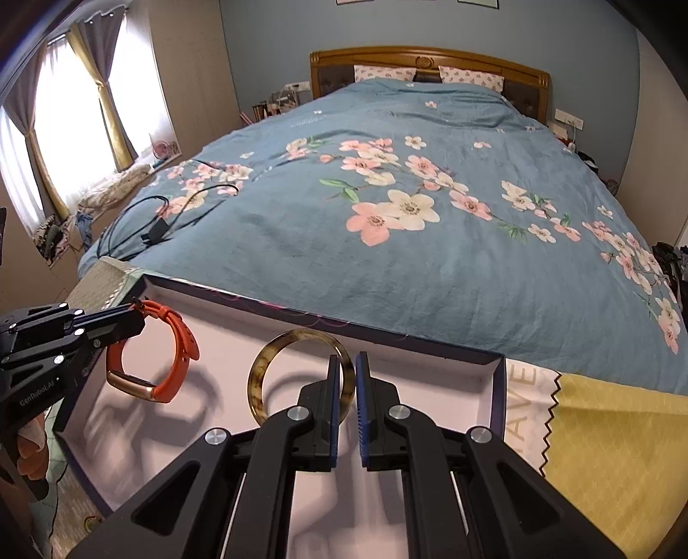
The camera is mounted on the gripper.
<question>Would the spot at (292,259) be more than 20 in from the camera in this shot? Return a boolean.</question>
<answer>False</answer>
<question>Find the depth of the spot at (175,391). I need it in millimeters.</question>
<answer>123</answer>
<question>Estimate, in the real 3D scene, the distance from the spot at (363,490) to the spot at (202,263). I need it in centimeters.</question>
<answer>38</answer>
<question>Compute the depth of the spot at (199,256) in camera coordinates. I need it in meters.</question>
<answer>0.37</answer>
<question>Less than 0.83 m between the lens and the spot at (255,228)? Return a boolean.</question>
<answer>True</answer>
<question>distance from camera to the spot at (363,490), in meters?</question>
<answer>0.11</answer>
